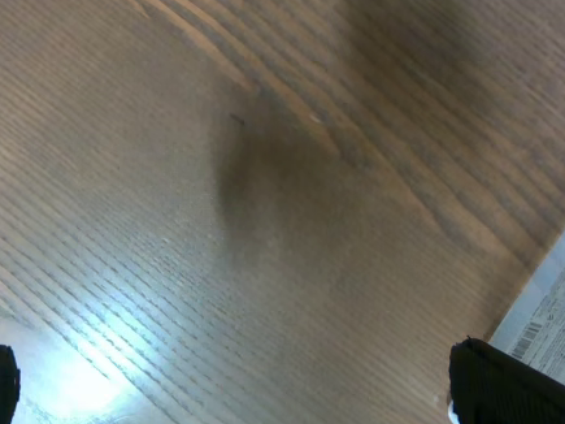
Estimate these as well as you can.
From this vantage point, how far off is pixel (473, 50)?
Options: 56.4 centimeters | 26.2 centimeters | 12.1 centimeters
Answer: 26.2 centimeters
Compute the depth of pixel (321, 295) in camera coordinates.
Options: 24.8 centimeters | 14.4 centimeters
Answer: 24.8 centimeters
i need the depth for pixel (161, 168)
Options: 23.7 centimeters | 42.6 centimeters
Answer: 23.7 centimeters
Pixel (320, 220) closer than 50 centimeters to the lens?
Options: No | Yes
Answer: Yes
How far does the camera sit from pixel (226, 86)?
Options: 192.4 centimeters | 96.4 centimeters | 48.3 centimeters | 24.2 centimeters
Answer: 24.2 centimeters
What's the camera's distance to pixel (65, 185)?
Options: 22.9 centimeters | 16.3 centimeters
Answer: 22.9 centimeters
